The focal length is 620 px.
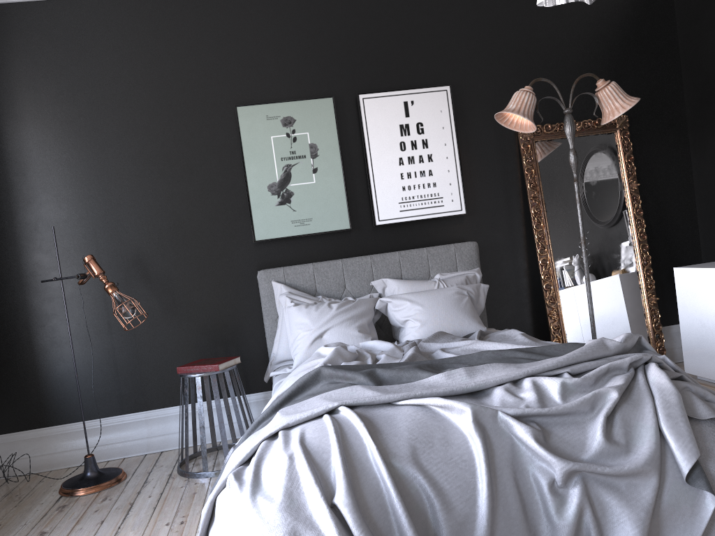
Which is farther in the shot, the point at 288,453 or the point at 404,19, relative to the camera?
the point at 404,19

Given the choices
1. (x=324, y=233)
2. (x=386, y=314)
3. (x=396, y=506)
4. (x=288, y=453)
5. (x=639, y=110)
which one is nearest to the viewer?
(x=396, y=506)

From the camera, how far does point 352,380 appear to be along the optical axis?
2.91 m

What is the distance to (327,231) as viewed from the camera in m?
4.95

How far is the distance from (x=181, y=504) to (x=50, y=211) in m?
2.48

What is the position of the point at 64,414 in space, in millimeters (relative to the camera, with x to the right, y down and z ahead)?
(-2246, 1027, 4748)

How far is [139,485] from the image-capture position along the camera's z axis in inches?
161

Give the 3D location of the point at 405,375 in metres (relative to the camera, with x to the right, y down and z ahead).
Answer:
(0.22, 0.44, 2.89)

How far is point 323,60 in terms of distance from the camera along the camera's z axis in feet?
16.3

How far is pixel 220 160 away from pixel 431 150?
169 centimetres

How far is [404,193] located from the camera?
5026 millimetres

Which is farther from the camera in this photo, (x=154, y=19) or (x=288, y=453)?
(x=154, y=19)

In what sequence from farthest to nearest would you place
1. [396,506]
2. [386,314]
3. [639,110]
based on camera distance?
1. [639,110]
2. [386,314]
3. [396,506]

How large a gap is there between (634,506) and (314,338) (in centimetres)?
240

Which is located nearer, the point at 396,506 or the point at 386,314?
the point at 396,506

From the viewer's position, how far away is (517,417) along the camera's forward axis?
8.05 feet

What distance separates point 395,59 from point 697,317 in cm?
308

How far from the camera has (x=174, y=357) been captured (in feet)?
15.9

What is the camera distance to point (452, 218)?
5.14m

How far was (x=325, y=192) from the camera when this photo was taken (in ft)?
16.2

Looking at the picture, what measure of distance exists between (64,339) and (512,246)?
144 inches

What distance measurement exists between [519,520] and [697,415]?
2.87 ft

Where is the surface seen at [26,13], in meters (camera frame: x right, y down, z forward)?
(-2.47, -2.00, 4.63)
